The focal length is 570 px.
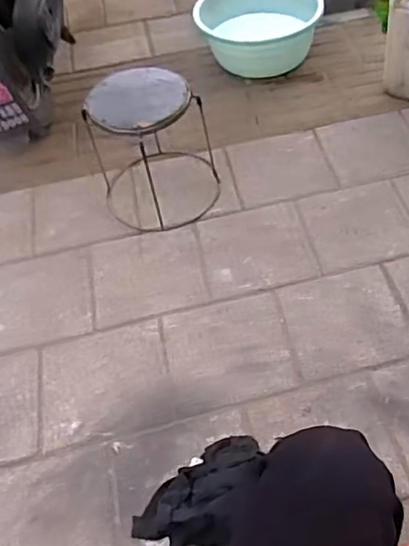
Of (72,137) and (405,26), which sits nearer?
(405,26)

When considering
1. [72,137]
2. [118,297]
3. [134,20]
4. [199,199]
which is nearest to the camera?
[118,297]

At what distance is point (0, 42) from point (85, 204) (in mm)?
423

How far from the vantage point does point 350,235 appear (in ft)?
4.268

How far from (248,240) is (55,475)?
0.630 m

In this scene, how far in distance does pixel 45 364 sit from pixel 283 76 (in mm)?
1064

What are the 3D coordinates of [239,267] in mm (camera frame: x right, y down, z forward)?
(81, -10, 1278)

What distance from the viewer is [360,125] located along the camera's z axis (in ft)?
5.012

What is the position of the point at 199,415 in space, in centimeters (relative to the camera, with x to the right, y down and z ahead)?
(-0.5, 26.8, 108.2)

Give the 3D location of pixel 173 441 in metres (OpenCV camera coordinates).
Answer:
(-0.053, 0.309, 1.057)

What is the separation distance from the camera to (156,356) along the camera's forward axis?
116.8 centimetres

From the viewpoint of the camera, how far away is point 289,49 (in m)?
1.648

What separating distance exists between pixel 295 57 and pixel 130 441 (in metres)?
1.177

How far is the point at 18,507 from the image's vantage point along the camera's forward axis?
40.73 inches

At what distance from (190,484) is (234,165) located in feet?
2.707

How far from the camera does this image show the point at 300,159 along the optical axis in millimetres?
1478

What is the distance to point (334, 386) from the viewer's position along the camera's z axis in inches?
42.03

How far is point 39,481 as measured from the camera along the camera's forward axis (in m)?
1.059

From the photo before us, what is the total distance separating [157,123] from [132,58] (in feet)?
2.331

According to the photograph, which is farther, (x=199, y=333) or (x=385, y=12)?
(x=385, y=12)

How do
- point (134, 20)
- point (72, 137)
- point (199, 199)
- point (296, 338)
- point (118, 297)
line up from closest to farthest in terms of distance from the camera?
point (296, 338)
point (118, 297)
point (199, 199)
point (72, 137)
point (134, 20)

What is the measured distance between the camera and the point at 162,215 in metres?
1.391

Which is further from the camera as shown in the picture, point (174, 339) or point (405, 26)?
point (405, 26)
